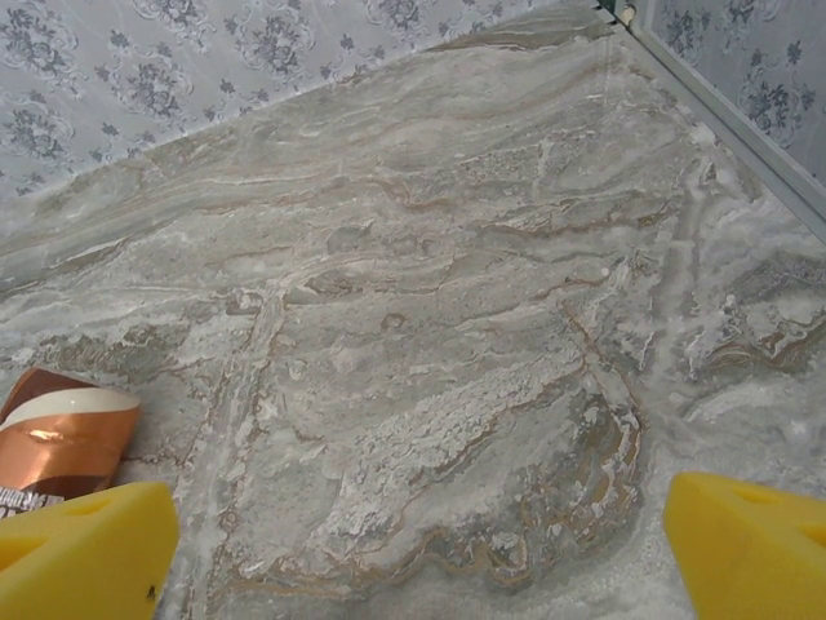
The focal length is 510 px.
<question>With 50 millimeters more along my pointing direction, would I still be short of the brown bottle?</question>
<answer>yes</answer>
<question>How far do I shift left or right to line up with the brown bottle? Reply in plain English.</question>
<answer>Measured sideways from the fingers, the position of the brown bottle is 171 millimeters to the left.</answer>
